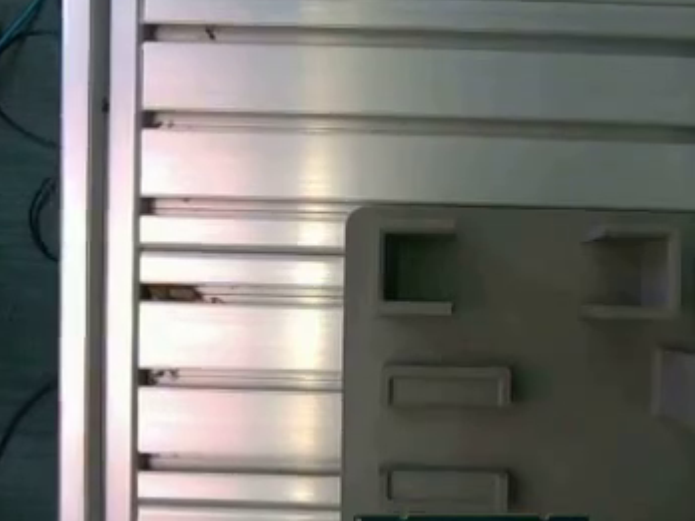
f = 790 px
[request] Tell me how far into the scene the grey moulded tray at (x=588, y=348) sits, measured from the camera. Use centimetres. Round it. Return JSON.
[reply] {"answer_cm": 35}
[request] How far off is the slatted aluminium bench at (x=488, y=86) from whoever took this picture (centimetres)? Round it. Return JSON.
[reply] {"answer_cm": 36}
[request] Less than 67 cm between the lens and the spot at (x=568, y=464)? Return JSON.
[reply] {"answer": true}
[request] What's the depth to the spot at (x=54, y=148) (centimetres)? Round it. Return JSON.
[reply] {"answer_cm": 125}
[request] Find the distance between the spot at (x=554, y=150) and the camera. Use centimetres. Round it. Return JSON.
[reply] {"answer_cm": 36}
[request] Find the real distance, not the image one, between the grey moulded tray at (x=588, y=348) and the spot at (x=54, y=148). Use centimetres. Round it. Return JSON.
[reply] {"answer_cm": 107}
